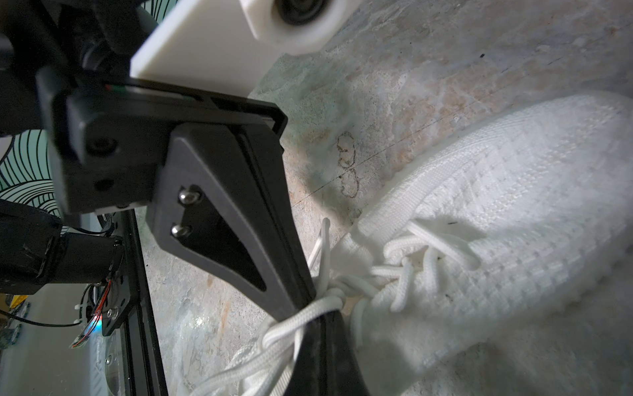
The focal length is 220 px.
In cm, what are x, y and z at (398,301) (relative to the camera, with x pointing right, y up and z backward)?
(3.5, -4.1, -9.3)

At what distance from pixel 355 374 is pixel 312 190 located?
0.486 ft

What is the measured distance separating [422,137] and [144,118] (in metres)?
0.160

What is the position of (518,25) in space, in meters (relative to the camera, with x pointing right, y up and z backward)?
(0.137, 0.109, -0.147)

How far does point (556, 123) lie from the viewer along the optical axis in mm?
95

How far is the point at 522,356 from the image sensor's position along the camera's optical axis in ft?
0.343

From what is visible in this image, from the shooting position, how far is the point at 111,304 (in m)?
0.312

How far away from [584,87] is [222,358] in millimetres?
311

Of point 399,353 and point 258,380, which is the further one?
point 258,380

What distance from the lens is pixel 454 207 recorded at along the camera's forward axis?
0.108 metres

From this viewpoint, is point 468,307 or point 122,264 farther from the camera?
point 122,264

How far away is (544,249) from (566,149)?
0.042m

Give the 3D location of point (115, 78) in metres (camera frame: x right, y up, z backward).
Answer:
(-0.075, 0.042, -0.085)

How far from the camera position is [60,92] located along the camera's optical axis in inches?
2.86

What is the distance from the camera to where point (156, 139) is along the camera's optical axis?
0.087 meters

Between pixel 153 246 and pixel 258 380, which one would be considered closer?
pixel 258 380

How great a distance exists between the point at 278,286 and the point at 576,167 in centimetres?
12.7

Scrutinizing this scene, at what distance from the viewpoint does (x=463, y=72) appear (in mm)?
158

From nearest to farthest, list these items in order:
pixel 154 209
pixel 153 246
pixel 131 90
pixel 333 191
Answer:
pixel 131 90 → pixel 154 209 → pixel 333 191 → pixel 153 246

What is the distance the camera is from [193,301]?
24.4cm

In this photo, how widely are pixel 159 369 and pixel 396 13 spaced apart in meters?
0.411

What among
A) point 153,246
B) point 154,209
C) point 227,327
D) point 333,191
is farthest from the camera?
point 153,246

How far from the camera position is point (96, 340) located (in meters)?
0.314
